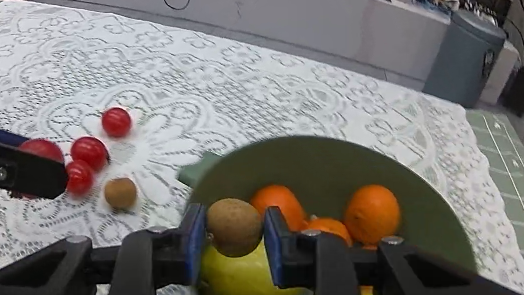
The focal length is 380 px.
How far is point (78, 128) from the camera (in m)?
0.38
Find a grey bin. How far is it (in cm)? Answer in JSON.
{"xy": [473, 42], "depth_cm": 119.6}
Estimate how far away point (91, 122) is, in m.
0.39
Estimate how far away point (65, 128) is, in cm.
37.7
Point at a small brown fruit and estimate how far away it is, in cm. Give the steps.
Pixel: (234, 221)
Edges: (234, 199), (234, 257)
Apparent span = 257 − 199 = 58 px
True span ≈ 2.4 cm
Depth = focal length × true span / apparent span = 380 × 2.4 / 58 = 15.7 cm
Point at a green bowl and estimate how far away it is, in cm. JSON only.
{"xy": [323, 172], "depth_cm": 29.4}
